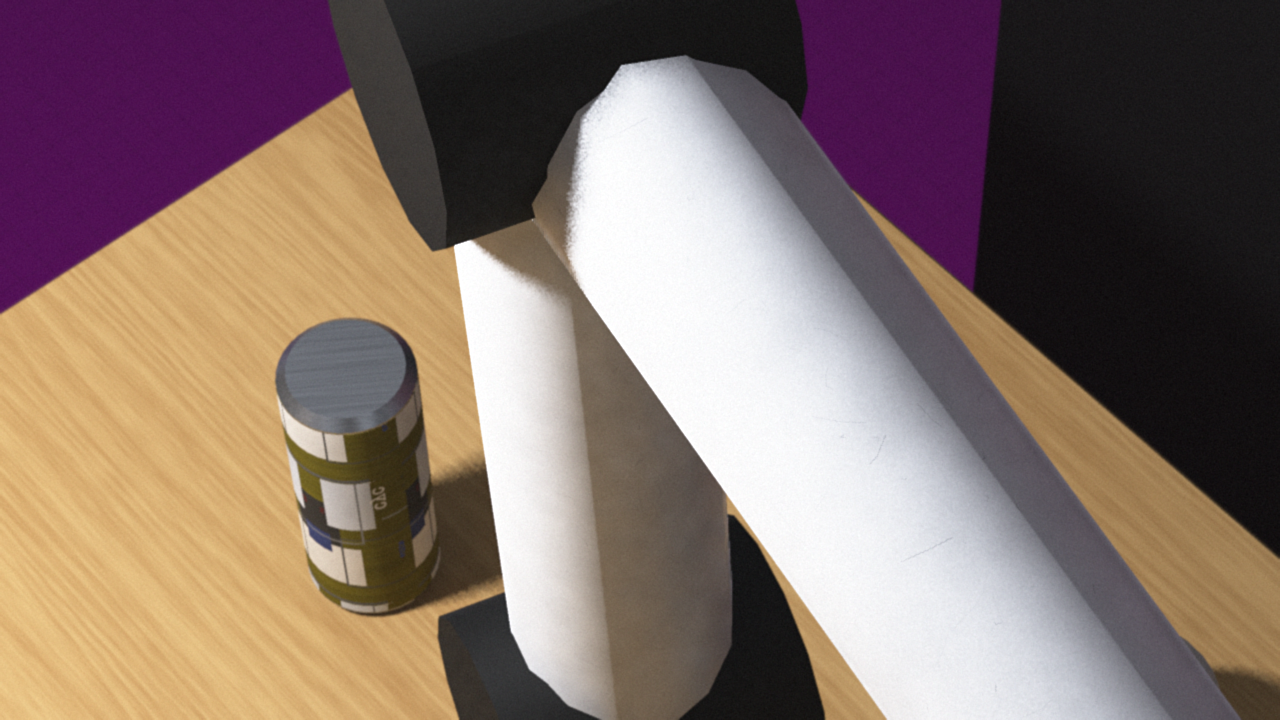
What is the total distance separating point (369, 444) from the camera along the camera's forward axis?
4.196 feet

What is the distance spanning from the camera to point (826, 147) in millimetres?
2470

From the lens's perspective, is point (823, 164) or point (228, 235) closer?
point (823, 164)

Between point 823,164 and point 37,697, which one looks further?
point 37,697

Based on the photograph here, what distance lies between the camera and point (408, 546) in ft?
4.41

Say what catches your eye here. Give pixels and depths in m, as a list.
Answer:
- can (359, 463): 1.287 m

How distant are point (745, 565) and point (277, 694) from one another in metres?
0.29

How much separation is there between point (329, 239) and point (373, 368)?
0.22 metres

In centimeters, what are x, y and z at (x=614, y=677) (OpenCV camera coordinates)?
(-0.8, 10.0, 108.6)

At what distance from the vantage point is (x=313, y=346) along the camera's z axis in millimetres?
1289

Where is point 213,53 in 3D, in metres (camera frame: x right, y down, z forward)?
(-0.312, -0.224, 2.533)

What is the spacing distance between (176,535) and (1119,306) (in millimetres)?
778

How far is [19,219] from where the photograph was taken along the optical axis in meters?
2.45

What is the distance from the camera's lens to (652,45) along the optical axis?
88.4cm

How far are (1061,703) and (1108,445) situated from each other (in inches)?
22.93

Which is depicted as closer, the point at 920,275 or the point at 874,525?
the point at 874,525

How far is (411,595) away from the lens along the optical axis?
137.2 centimetres

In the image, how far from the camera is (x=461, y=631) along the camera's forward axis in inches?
44.24
